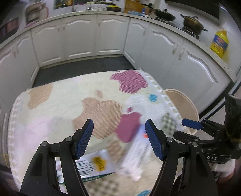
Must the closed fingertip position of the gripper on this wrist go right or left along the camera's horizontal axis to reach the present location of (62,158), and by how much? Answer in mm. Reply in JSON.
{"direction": "left", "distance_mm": 42}

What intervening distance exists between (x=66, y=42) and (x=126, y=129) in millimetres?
1308

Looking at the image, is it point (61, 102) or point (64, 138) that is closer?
point (64, 138)

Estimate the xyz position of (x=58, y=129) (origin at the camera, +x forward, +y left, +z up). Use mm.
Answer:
(181, 148, -75)

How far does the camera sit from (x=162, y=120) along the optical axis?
9.52 inches

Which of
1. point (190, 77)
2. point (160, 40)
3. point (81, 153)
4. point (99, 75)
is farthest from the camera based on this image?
point (160, 40)

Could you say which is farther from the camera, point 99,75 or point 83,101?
point 99,75

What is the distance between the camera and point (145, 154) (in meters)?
0.162

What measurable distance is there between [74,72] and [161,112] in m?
1.134

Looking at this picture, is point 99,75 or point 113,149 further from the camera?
point 99,75

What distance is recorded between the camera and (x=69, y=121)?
200 mm

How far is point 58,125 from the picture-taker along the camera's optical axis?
0.187 meters

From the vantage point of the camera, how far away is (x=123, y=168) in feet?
0.455

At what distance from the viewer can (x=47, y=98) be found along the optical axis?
0.738 feet

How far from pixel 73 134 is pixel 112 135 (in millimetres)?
92

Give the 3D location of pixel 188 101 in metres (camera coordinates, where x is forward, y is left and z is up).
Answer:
(0.425, -0.400, -0.014)

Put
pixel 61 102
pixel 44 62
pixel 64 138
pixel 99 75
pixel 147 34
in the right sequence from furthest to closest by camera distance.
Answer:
pixel 44 62 → pixel 147 34 → pixel 99 75 → pixel 61 102 → pixel 64 138

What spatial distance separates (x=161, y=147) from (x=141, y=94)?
23.5 cm

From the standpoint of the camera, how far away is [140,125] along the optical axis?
22.6cm

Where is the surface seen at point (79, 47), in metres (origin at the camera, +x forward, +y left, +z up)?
(1.073, 0.561, 0.722)

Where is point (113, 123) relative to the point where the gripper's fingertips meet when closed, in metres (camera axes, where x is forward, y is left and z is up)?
(0.087, 0.014, -0.025)

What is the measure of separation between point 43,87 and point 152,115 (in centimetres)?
37.2

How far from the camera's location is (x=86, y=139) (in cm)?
8.8

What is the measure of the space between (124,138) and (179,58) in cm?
71.4

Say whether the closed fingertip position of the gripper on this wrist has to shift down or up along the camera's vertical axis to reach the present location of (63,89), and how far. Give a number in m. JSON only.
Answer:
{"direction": "up", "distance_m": 0.063}

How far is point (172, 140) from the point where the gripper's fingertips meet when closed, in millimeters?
78

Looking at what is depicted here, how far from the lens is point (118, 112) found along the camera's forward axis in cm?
23.9
